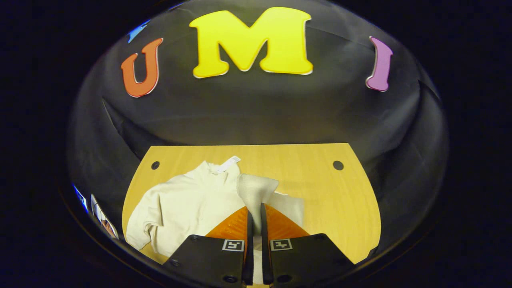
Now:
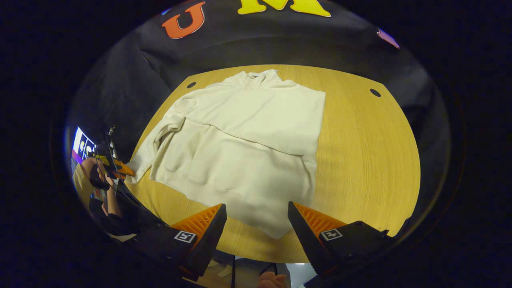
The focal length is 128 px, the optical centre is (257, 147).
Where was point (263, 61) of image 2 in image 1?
[224, 142]
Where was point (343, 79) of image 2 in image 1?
[307, 156]
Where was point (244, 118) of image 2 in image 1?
hidden
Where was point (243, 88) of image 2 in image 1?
[207, 188]
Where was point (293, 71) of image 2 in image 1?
[255, 153]
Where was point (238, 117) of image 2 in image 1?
[210, 228]
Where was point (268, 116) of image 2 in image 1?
hidden
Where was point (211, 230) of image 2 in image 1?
on the gripper
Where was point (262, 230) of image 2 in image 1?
out of view
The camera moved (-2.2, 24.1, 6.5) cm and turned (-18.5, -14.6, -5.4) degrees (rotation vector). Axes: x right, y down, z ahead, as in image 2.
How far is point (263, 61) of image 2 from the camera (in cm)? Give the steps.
Match in image 1: (224, 142)
Lens distortion: too large to triangulate
Depth by eye: about 49.2 cm
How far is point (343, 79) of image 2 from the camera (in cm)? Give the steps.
Match in image 1: (307, 156)
Lens distortion: too large to triangulate
Depth by eye: about 37.9 cm
